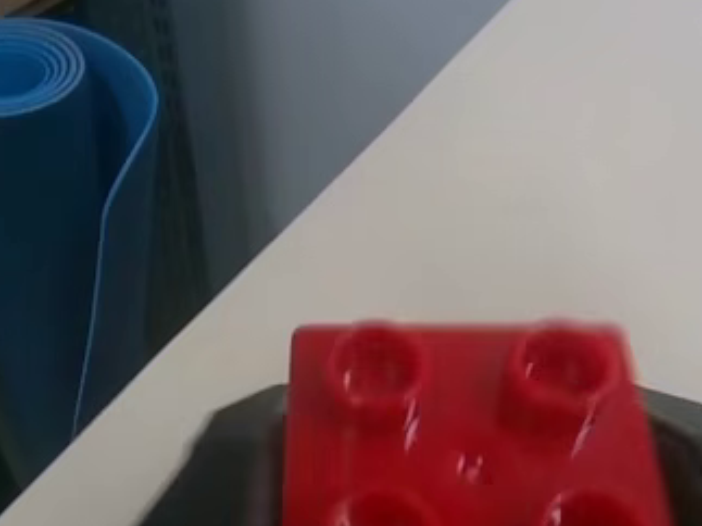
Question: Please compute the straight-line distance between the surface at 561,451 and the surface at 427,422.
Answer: 1.2 cm.

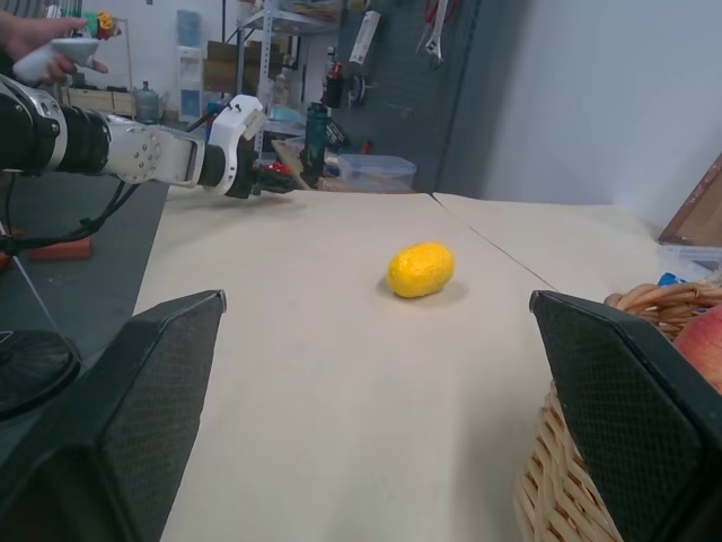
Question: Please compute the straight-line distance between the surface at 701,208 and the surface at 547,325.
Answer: 73.2 cm.

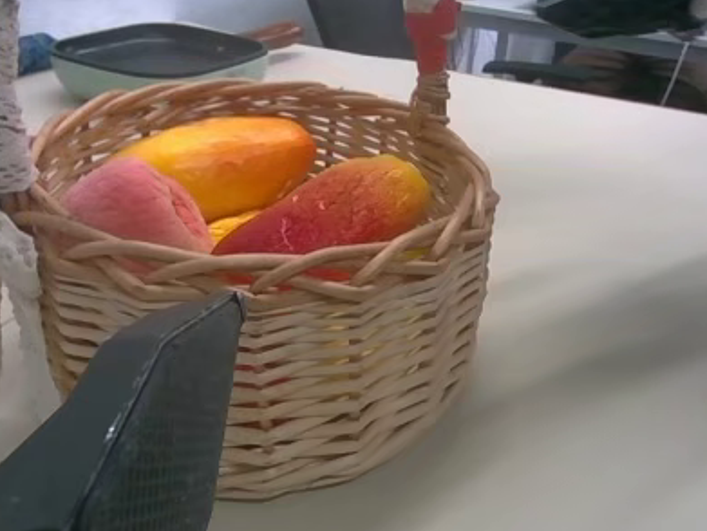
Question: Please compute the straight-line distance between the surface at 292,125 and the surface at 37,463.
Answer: 29.9 cm.

